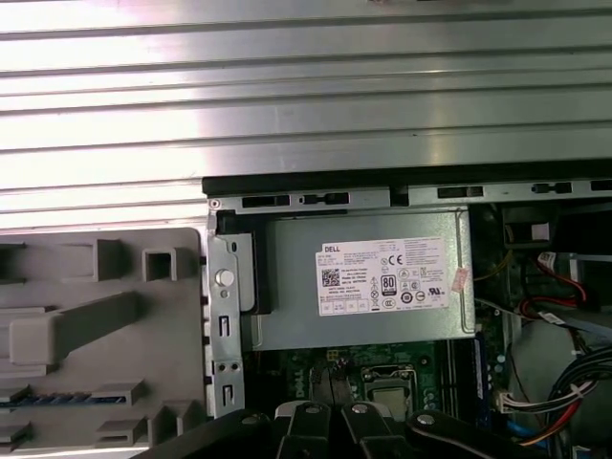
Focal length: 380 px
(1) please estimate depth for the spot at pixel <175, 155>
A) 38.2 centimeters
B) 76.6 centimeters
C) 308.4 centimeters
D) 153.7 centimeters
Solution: A) 38.2 centimeters
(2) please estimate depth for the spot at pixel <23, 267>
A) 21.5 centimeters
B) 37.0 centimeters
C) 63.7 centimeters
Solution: B) 37.0 centimeters
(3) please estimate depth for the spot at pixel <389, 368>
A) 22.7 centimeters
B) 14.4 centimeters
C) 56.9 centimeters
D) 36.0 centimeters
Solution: D) 36.0 centimeters
